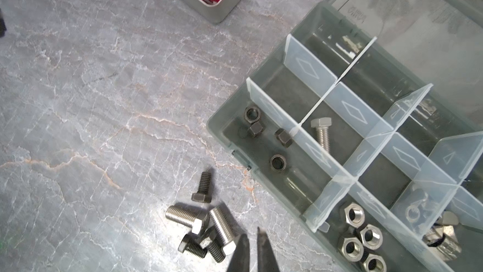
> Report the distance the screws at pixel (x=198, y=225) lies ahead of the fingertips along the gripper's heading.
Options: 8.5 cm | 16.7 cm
8.5 cm
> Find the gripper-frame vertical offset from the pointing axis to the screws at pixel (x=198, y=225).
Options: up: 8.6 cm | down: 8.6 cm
down: 8.6 cm
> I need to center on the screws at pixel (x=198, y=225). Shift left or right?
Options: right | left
left
